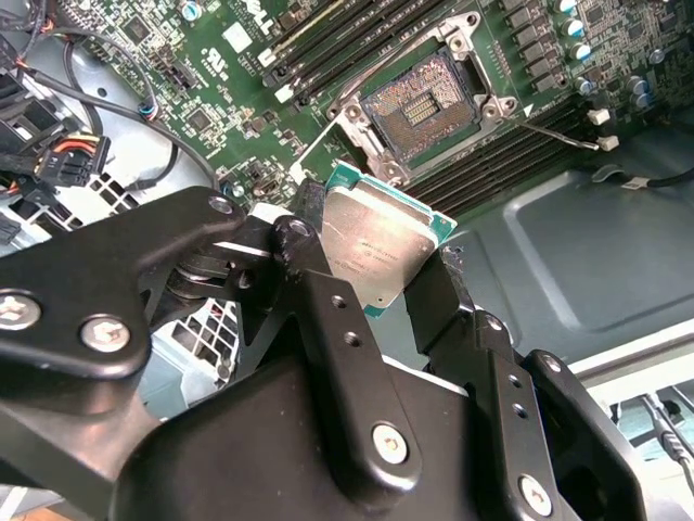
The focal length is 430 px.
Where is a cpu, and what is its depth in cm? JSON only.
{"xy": [381, 245], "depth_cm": 14.7}
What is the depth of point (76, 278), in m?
0.069
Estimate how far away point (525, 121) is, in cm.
27.1
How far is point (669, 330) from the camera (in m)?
0.172
